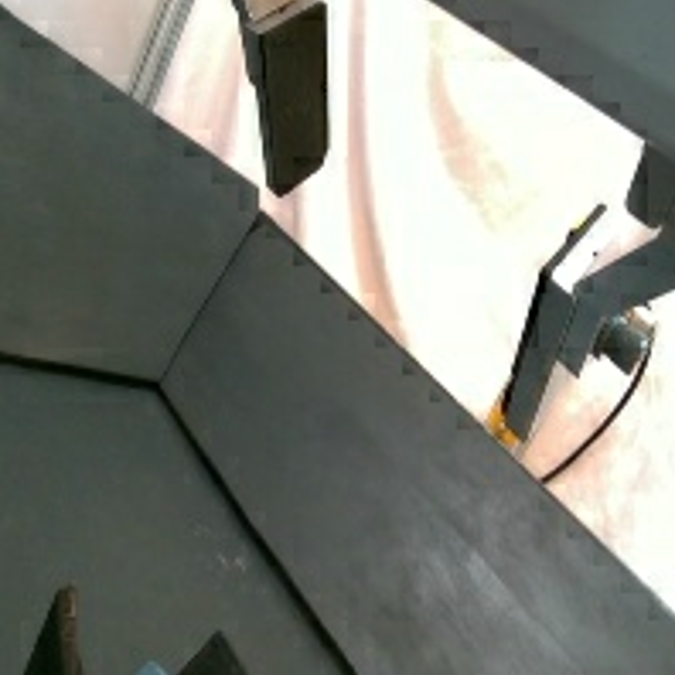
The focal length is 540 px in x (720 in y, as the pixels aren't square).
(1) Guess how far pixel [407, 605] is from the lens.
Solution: 0.388 meters.
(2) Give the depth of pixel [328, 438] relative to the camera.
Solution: 0.473 meters.
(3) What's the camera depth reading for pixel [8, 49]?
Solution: 0.434 meters.
